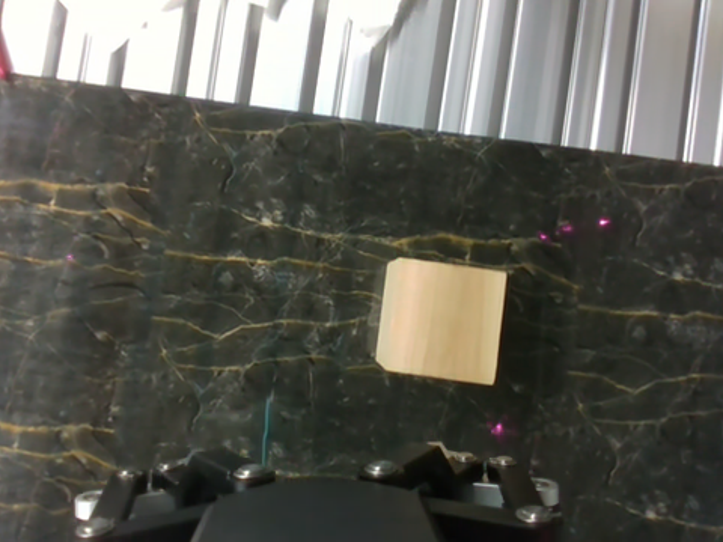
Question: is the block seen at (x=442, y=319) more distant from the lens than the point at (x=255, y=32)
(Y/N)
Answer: N

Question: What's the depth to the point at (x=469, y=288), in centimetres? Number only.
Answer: 36.8

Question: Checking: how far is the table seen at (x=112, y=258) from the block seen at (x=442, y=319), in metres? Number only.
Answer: 0.203

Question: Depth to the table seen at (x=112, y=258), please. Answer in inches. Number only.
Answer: 16.1

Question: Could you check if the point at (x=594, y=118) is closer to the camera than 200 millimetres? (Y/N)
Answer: N

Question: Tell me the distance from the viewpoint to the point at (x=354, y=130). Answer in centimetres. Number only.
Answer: 42.6

